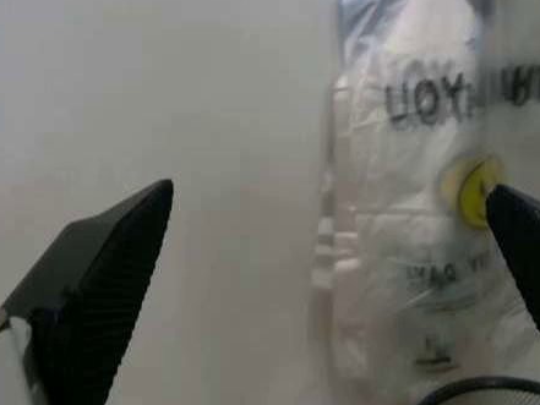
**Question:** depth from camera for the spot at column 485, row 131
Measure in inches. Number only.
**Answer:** 16.3

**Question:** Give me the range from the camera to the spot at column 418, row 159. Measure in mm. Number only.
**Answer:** 406

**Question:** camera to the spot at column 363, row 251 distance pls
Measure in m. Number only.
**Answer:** 0.433

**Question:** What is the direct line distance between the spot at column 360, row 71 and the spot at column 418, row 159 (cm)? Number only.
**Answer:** 9.2

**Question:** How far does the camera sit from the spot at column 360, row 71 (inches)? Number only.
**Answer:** 16.2

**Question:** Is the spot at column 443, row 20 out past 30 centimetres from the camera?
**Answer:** yes

